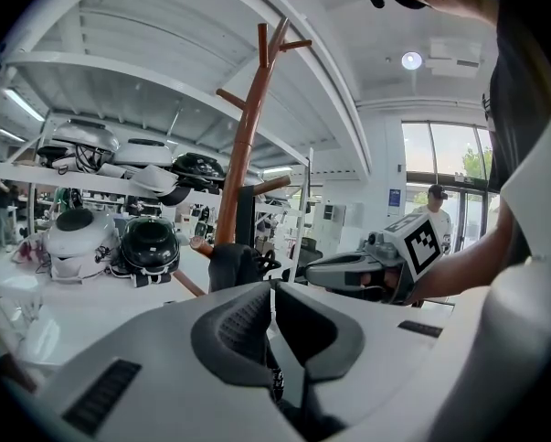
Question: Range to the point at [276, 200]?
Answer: about 40.8 in

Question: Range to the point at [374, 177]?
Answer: about 133.7 in

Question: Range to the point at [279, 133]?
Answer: about 94.7 in

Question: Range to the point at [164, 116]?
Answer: about 21.8 in

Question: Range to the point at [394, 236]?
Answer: about 5.9 in

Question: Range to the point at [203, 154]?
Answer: about 41.2 in

